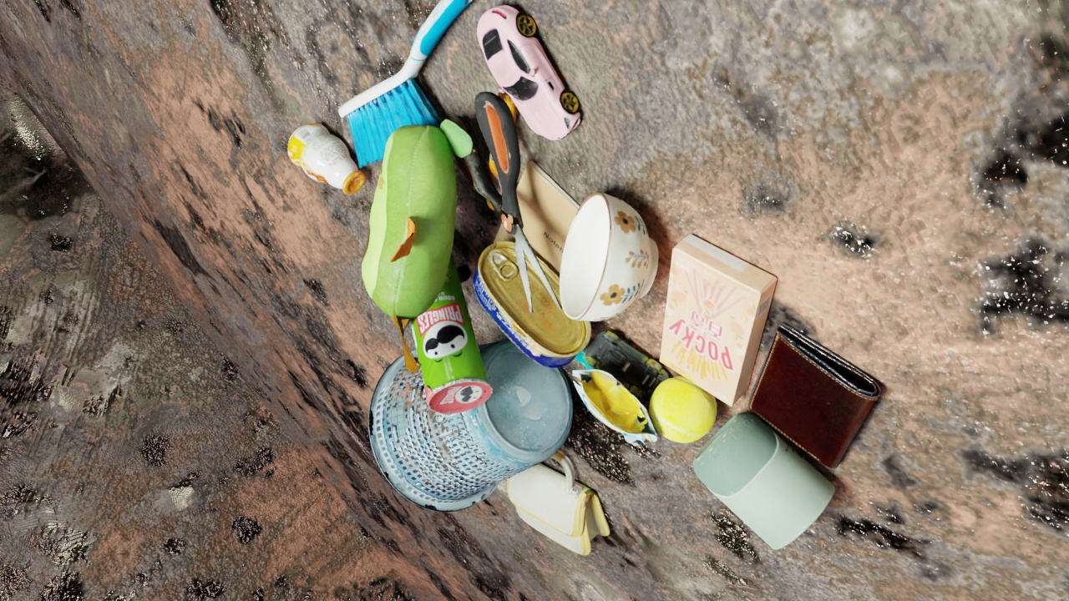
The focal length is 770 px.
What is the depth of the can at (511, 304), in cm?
81.9
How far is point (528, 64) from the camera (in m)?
0.632
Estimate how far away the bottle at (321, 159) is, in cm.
99.4
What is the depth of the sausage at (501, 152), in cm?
75.5
